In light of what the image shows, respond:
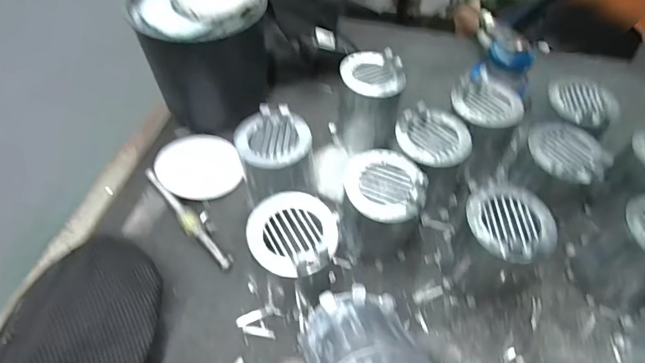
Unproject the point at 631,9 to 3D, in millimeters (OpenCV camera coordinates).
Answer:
(718, -398, 929)

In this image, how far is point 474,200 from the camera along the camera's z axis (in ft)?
1.395

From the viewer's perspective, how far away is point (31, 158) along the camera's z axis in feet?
3.792

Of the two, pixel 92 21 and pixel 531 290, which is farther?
pixel 92 21

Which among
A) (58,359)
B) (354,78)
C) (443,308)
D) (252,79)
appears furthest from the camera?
(252,79)

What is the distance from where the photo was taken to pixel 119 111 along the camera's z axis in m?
1.346

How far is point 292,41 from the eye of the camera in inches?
26.84

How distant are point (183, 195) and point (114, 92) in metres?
0.989

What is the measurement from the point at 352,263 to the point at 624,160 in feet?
1.203

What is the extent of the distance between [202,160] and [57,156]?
2.882 ft

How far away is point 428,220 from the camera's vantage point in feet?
1.755

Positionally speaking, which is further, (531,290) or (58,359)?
(531,290)

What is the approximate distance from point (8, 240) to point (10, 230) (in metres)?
0.027

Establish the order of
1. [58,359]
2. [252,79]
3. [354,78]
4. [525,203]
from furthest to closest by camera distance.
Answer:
[252,79], [354,78], [525,203], [58,359]

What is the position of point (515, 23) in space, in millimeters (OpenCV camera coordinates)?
(501, -410, 1041)

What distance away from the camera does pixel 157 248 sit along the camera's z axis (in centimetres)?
50.2

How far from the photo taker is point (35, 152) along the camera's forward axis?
116.4cm

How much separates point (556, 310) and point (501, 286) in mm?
68

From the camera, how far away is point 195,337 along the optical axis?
1.434 feet

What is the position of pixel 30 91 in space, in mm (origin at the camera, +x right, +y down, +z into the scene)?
(-844, -261, 1161)

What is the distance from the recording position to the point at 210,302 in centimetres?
45.8

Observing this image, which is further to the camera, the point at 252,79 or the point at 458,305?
the point at 252,79

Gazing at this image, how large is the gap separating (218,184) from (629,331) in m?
0.533
